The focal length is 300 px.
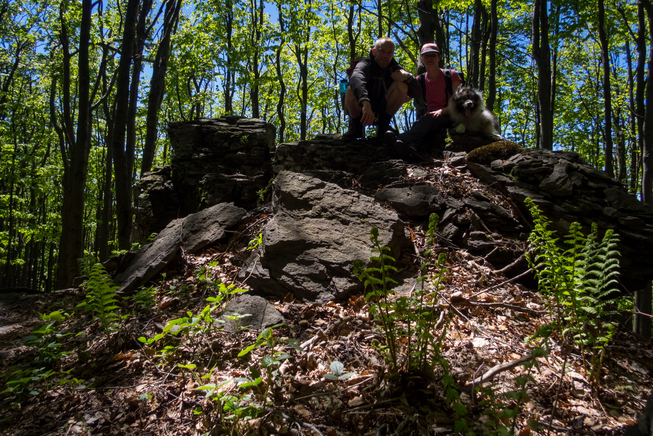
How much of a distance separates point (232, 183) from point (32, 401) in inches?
145

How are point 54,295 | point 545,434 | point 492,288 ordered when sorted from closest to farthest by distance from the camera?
point 545,434 → point 492,288 → point 54,295

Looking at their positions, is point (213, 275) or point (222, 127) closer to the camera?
point (213, 275)

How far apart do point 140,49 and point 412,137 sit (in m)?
6.53

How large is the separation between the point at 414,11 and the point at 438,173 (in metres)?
12.3

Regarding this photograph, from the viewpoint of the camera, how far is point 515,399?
4.16 feet

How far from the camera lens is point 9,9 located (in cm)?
1324

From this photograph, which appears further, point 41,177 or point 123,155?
point 41,177

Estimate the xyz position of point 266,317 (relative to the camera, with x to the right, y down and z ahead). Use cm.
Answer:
(-50, 83, 252)

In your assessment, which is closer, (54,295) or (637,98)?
(54,295)

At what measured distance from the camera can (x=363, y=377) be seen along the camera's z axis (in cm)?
186

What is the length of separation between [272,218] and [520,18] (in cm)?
1685

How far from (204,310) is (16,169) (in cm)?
1812

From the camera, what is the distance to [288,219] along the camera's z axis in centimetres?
333

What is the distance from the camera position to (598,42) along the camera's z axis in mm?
9789

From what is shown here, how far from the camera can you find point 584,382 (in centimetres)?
183

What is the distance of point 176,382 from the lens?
2027mm

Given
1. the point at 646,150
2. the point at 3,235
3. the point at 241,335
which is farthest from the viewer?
the point at 3,235

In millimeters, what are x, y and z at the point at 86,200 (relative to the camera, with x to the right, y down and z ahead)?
(-12847, -922, 16109)

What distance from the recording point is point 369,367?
197 cm

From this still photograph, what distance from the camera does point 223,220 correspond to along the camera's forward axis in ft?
13.3

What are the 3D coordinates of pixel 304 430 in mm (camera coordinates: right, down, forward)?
(-112, 1097, 1552)

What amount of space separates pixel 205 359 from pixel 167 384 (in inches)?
10.4
